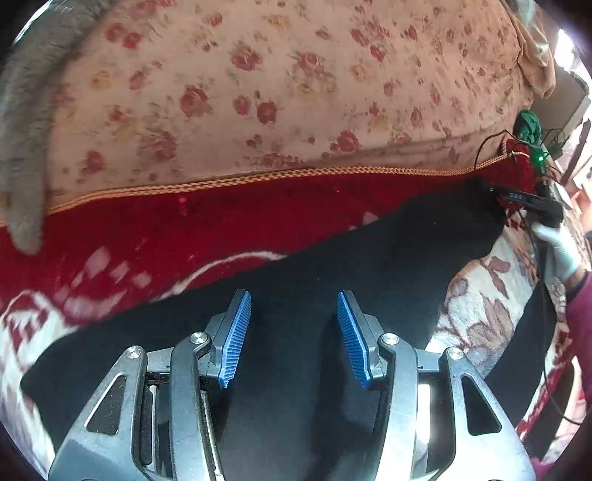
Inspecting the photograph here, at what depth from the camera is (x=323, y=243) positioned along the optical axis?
19.3 centimetres

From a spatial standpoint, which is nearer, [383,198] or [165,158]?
[165,158]

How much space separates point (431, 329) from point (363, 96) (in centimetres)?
23.7

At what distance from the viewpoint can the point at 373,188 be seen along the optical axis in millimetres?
248

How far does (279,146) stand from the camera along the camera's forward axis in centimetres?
20.8

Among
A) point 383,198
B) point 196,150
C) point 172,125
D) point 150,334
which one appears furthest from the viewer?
point 383,198

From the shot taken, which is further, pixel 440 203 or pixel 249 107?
pixel 440 203

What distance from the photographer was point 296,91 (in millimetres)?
182

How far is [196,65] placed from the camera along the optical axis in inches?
5.51

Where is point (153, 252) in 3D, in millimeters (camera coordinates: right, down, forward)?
(-115, 8, 162)

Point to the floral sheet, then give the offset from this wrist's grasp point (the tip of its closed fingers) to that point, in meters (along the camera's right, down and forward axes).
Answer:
[259, 93], offset (-0.030, -0.169, 0.042)

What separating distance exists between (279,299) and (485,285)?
23.7 cm

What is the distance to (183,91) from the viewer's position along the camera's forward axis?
0.487 ft

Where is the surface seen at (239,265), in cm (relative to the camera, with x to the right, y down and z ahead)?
(-4.1, 1.7, 17.0)

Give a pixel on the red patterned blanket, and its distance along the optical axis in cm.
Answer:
(185, 229), 18.0 cm

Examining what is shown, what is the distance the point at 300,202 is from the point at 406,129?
0.172m

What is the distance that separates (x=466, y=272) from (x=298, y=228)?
0.613ft

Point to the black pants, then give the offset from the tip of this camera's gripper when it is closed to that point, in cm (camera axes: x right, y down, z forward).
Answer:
[333, 259], offset (3.2, -2.1, 5.0)

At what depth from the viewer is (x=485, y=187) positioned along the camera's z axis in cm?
29.6

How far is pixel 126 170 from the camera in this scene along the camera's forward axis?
6.44 inches
